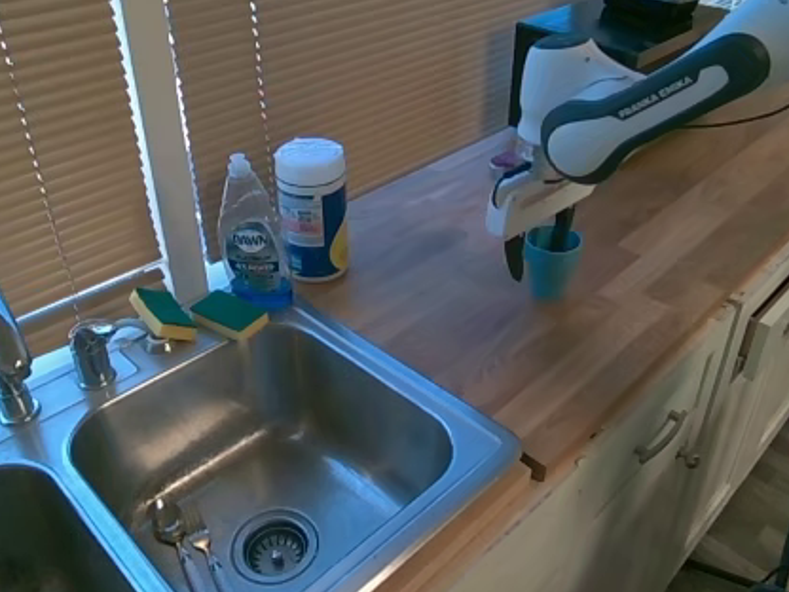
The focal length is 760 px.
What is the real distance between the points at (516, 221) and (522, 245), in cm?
6.1
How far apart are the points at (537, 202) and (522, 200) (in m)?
0.03
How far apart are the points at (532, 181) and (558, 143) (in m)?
0.15
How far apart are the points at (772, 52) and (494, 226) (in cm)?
40.1
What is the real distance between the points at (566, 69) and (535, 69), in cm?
3.7
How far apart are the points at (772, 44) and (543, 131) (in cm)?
24.8
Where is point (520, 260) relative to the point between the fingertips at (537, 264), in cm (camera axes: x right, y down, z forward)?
-3.6, -0.8, -5.4
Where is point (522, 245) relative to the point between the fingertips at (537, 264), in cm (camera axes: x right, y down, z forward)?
-3.6, -2.9, -6.8
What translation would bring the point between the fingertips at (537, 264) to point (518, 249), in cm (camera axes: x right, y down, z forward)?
-4.1, -2.4, -7.0
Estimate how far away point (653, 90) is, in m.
0.78
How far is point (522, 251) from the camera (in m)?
1.07
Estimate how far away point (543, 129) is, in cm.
87.7
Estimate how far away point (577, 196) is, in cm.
108.3
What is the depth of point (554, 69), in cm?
91.8
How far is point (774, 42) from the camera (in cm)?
71.9
